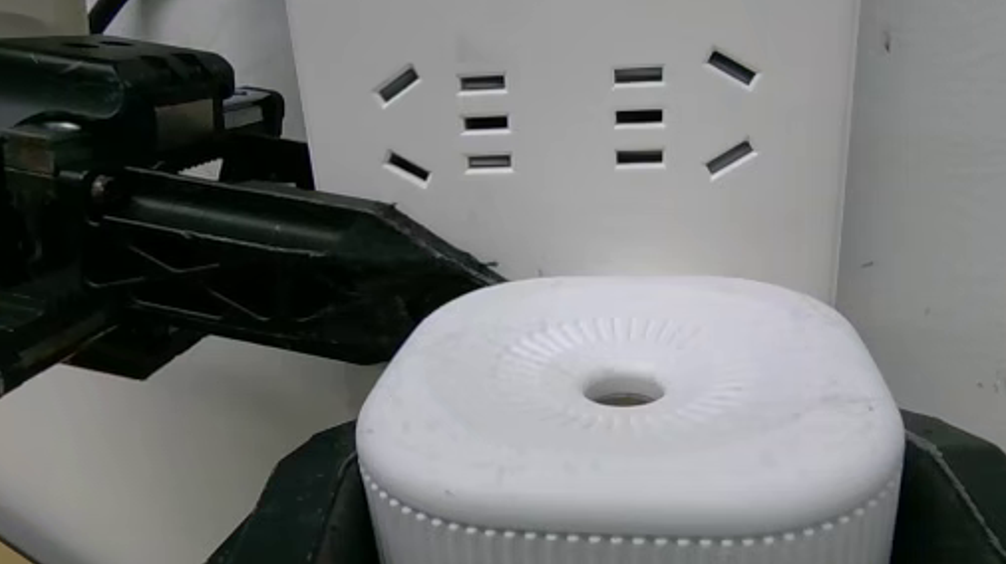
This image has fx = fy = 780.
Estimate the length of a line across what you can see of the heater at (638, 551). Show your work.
True span: about 4.9 cm
Endpoints: (378, 551), (889, 551)
Span in the image = 889 - 378 = 511 px
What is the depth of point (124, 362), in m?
0.136
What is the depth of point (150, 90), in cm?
13.2
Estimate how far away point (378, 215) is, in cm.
11.9
